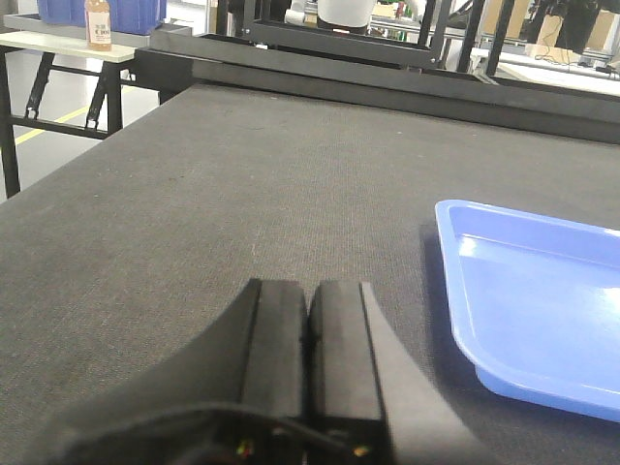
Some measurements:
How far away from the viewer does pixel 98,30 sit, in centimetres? Maybe 109.0 centimetres.
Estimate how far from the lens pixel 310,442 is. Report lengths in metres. Close to 0.071 metres.
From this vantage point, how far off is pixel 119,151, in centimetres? Depth: 59.4 centimetres.
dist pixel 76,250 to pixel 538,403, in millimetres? Roughly 342 millimetres.
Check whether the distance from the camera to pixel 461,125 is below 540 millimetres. Nope.
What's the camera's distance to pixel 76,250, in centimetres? Its depth is about 38.2 centimetres.
